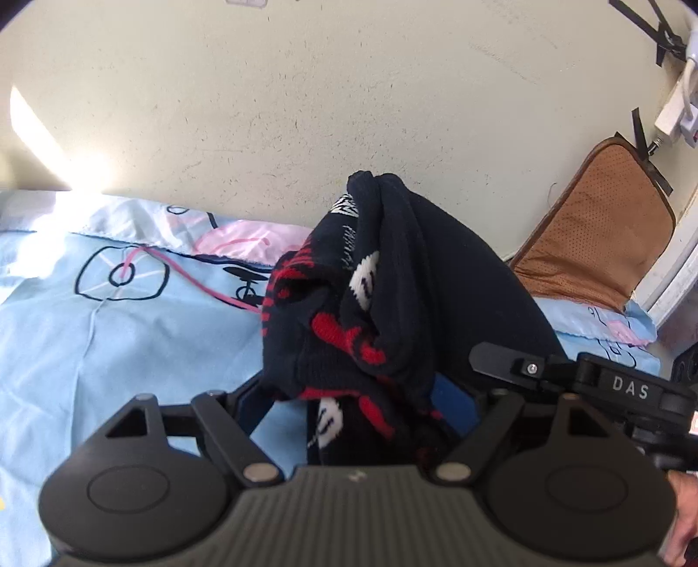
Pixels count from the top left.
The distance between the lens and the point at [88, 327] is 142 millimetres.
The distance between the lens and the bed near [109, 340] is 141 millimetres.
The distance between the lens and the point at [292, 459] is 142 millimetres.
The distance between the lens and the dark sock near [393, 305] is 133 millimetres.
